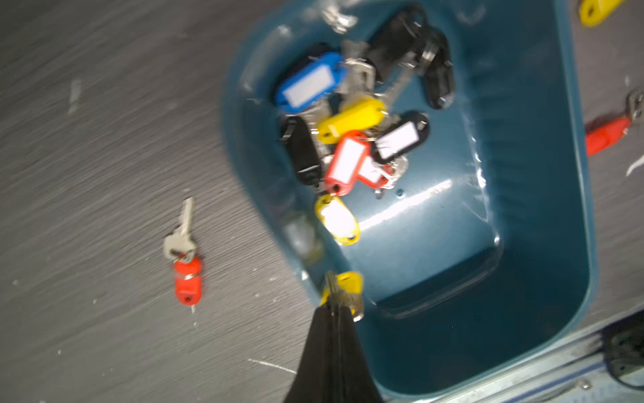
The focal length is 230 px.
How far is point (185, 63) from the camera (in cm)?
14.9
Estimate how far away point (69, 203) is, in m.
0.169
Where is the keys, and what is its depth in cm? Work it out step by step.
Position in the image: (349, 120)
Edges: (319, 138), (383, 104)
Size in the image = sqrt((383 - 319)^2 + (138 - 104)^2) = 72 px
Actual size: about 4.7 cm
Depth = focal length * actual size / size in the image = 230 * 4.7 / 72 = 15.0 cm
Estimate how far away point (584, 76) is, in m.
0.169
